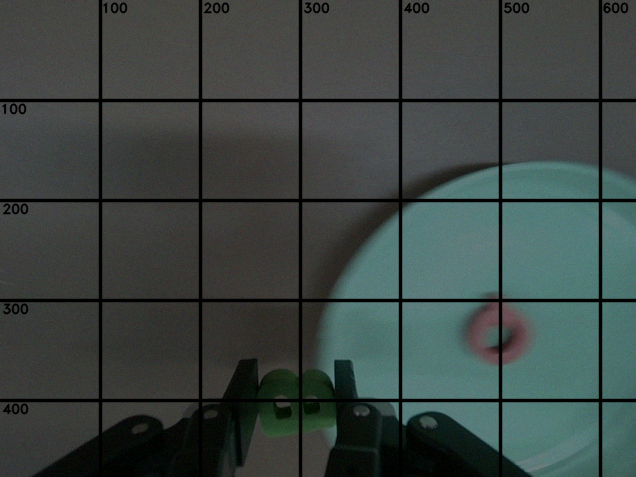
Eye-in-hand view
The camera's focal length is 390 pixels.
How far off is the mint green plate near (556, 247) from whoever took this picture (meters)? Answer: 0.198 m
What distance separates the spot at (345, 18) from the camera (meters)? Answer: 0.178 m
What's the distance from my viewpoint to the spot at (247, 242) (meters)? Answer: 0.195 m
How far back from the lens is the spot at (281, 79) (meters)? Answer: 0.182 m
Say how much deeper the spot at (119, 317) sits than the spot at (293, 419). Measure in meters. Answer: 0.051 m
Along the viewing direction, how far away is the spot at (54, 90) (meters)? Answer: 0.178 m
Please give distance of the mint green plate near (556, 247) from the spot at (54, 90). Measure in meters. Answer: 0.259 m
